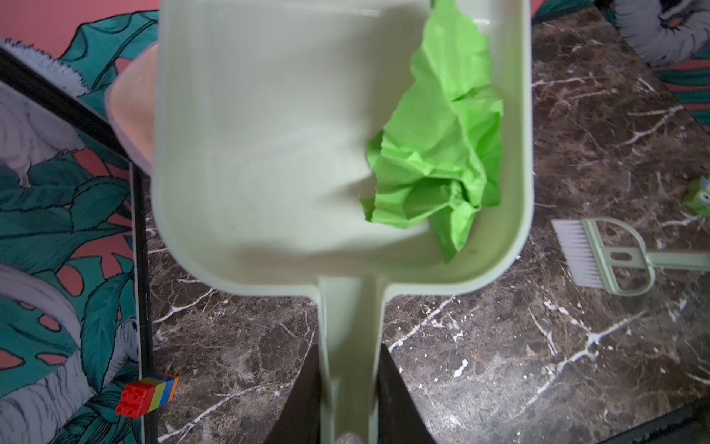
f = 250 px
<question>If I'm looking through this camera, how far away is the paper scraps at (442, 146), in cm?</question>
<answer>9.5 cm</answer>
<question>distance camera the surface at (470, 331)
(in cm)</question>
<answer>40.7 cm</answer>
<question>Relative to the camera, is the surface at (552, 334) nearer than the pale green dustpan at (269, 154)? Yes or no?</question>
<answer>No</answer>
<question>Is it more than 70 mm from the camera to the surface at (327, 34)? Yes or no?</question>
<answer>Yes</answer>
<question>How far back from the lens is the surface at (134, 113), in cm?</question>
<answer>23.6 cm</answer>
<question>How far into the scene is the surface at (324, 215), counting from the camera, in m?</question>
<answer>0.104 m</answer>
